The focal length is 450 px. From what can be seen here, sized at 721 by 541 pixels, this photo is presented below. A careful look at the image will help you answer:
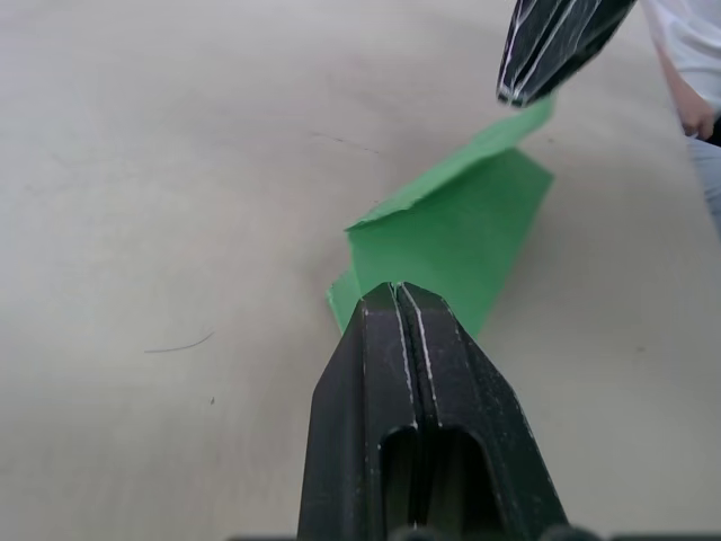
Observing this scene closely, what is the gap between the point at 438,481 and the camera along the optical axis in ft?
0.202

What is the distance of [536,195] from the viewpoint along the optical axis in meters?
0.187

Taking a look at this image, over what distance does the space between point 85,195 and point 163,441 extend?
0.093 metres

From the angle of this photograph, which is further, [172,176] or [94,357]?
[172,176]

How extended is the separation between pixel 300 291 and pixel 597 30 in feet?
0.379

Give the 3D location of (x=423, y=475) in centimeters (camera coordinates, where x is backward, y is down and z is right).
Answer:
(-6.1, 2.8, 0.9)

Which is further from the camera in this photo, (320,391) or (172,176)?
(172,176)

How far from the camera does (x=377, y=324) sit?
72 millimetres

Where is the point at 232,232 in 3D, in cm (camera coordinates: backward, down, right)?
(-15.7, -1.3, -4.5)

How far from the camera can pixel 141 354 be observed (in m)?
0.124

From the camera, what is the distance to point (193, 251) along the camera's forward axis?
0.149m

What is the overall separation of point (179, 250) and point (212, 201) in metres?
0.026

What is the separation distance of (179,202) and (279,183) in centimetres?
3.8

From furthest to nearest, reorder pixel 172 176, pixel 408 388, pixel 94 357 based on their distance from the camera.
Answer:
pixel 172 176 > pixel 94 357 > pixel 408 388

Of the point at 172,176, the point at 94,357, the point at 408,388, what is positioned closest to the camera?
the point at 408,388

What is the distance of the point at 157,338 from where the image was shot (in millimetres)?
128

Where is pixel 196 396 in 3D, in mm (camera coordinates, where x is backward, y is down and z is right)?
(-120, 34, -44)

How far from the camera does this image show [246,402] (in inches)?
4.78

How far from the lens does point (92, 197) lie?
15.4cm

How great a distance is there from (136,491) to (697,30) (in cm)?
122.6

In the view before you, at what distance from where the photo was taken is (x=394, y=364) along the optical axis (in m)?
0.065

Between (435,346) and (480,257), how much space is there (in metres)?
0.090

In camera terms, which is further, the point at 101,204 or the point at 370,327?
the point at 101,204
